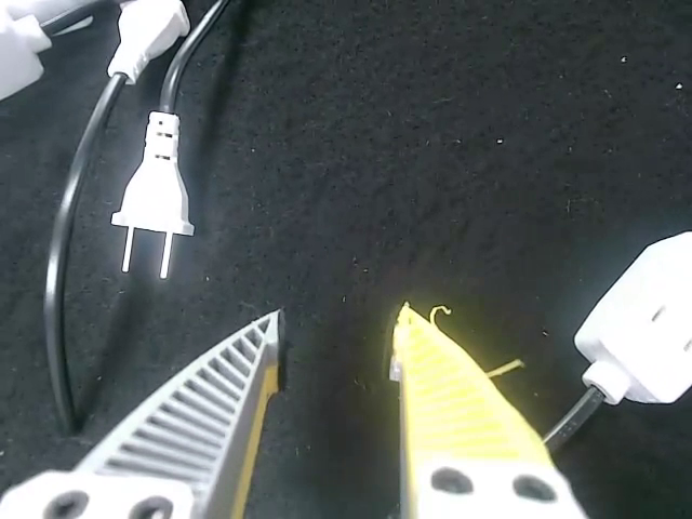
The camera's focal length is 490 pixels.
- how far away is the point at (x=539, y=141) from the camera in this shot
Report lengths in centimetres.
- It's 17.9 centimetres away.
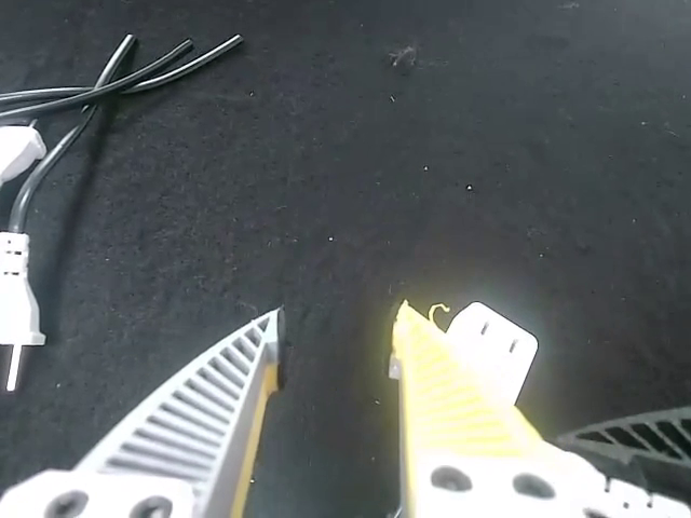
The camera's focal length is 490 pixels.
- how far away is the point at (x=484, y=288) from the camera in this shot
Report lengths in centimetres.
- It's 21.2 centimetres away.
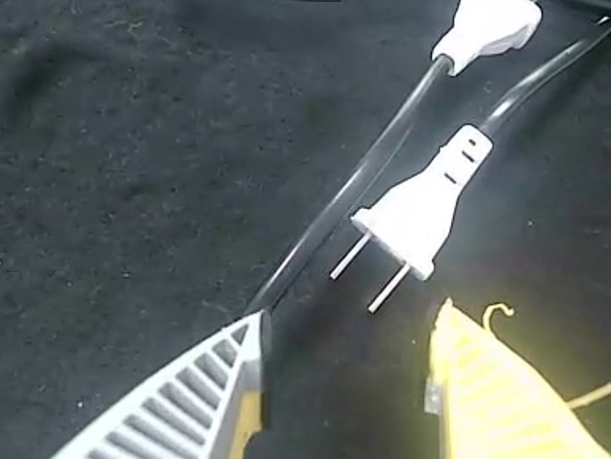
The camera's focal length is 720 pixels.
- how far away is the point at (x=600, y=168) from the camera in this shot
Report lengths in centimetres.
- It's 20.2 centimetres away.
